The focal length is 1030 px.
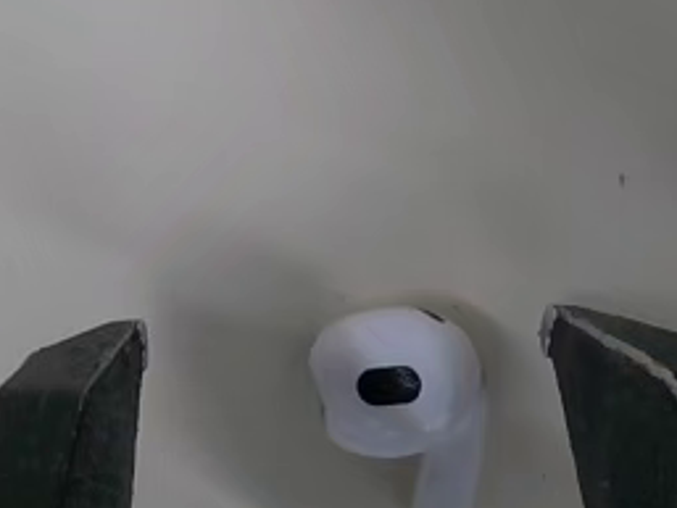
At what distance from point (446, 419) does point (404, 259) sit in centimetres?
1.9

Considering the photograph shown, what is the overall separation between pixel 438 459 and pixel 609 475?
0.034m

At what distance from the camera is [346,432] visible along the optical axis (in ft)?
0.393

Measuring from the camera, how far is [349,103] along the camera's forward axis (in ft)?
0.375

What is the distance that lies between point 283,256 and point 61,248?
0.089 feet

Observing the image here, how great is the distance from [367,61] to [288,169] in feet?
0.050

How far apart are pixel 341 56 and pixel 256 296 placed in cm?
3.0

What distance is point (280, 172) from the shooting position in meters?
0.118

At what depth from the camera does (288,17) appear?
0.367 ft

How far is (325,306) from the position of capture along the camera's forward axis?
12.2 centimetres

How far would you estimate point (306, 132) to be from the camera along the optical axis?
116mm

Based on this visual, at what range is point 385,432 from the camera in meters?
0.118

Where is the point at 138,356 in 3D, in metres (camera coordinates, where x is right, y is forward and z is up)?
(-0.022, 0.108, -0.011)

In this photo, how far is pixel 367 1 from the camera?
11.1 centimetres

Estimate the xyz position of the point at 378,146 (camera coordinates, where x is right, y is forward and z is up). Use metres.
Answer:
(0.004, 0.115, 0.012)

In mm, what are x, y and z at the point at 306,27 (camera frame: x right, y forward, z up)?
(-4, 112, 25)

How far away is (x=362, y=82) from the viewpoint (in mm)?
113
